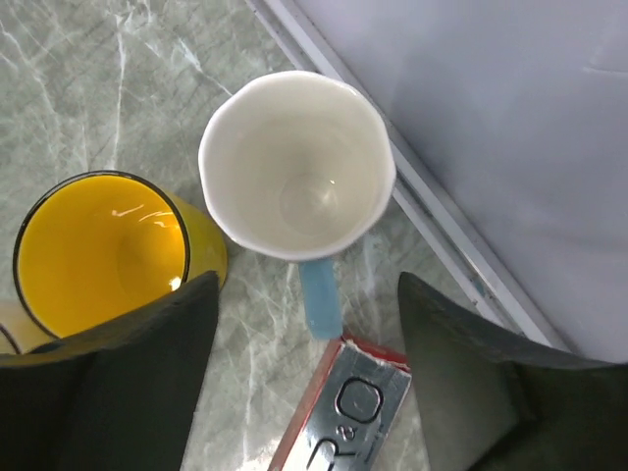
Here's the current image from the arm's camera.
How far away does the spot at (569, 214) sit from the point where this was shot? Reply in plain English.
The camera is 0.202 meters from the spot at (569, 214).
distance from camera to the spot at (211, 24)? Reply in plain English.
Roughly 0.288 meters.
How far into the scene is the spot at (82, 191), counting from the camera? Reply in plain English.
It's roughly 0.196 meters from the lens.
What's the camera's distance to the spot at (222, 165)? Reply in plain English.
Close to 0.166 meters.
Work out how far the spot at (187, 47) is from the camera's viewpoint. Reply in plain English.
Looks like 0.287 meters.
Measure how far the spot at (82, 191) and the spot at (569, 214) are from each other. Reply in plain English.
0.254 meters
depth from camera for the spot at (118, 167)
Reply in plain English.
Roughly 0.279 meters.
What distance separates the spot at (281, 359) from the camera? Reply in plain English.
It's 0.263 meters away.
